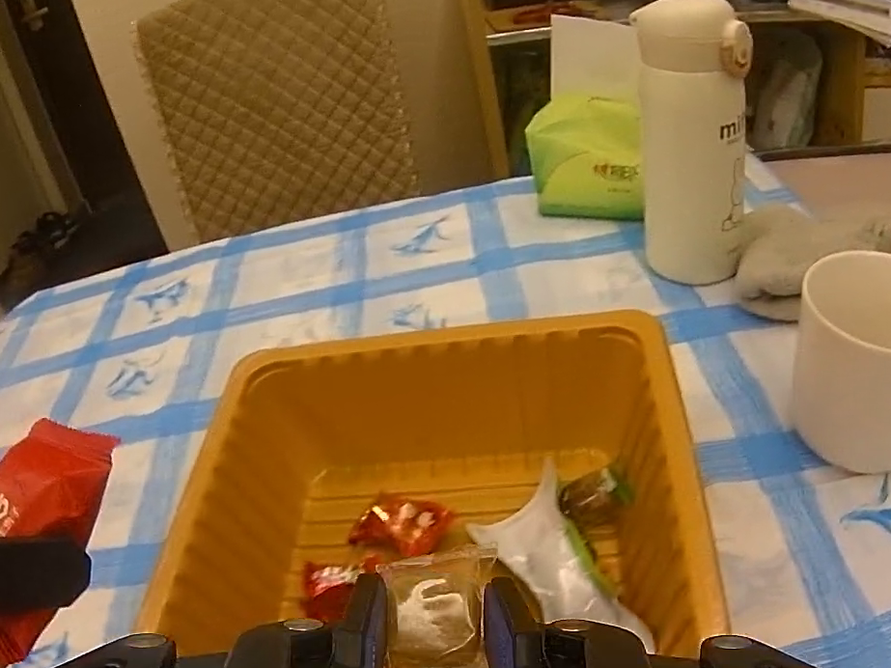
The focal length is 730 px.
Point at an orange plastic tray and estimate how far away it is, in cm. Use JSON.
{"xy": [455, 417], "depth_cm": 36.8}
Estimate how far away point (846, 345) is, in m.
0.27
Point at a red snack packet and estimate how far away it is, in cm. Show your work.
Pixel: (412, 526)
Edge pixels: (362, 514), (442, 536)
Span in the image = sqrt((442 - 362)**2 + (536 - 514)**2) = 83 px
Physical span ~ 4.0 cm
Depth = focal length * physical span / span in the image = 730 * 4.0 / 83 = 35.2 cm
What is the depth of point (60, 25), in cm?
250.6
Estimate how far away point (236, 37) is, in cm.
105.2
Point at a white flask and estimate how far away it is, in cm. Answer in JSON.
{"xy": [696, 46], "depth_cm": 35.4}
